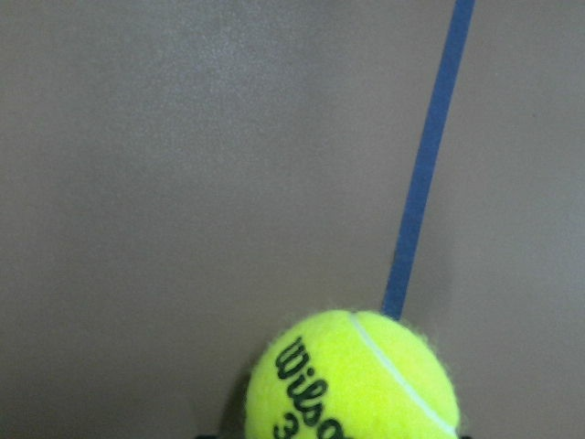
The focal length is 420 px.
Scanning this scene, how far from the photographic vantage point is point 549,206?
0.21 meters

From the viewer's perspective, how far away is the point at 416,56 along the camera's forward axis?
0.621 feet

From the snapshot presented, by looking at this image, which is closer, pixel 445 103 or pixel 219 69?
pixel 219 69

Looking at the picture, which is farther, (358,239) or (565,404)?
(565,404)

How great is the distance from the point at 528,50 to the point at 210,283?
188 mm

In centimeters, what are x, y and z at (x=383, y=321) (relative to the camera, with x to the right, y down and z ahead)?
(3.0, 3.5, 14.2)

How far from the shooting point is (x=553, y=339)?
0.21 m

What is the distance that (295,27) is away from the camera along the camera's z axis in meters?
0.17

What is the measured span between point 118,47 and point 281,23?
64mm

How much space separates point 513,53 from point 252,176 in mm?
144

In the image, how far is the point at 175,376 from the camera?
0.16 meters

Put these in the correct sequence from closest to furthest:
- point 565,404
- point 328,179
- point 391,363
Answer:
point 391,363
point 328,179
point 565,404

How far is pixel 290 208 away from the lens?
0.17 metres

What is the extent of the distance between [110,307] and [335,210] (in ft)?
0.31

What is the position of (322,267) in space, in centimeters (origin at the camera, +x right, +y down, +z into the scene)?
(1.2, 2.0, 17.5)

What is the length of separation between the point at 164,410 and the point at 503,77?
208 millimetres

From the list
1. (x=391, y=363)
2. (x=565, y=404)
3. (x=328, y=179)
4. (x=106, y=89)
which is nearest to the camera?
(x=391, y=363)

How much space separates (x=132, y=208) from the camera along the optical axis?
0.504 ft

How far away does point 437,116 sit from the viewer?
7.54 inches

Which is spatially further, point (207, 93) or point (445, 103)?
point (445, 103)

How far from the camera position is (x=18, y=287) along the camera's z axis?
0.14m

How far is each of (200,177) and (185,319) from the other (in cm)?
5.4

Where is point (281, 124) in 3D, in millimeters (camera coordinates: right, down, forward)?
(-5, -38, 170)
